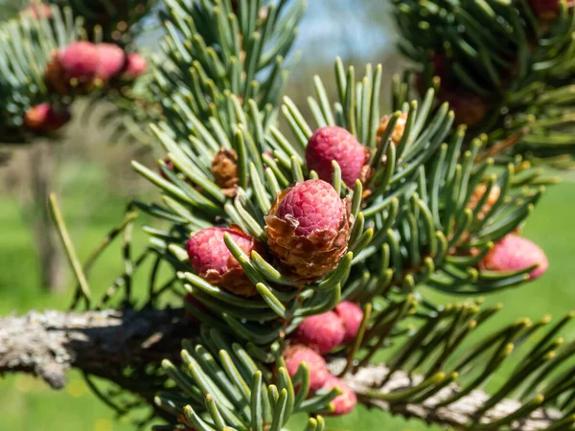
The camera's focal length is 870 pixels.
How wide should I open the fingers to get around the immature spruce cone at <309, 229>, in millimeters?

13

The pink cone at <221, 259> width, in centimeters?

1.0

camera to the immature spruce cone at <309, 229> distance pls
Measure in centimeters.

13.6

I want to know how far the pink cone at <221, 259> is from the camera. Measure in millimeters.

147

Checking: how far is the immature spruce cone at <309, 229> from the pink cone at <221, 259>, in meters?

0.019

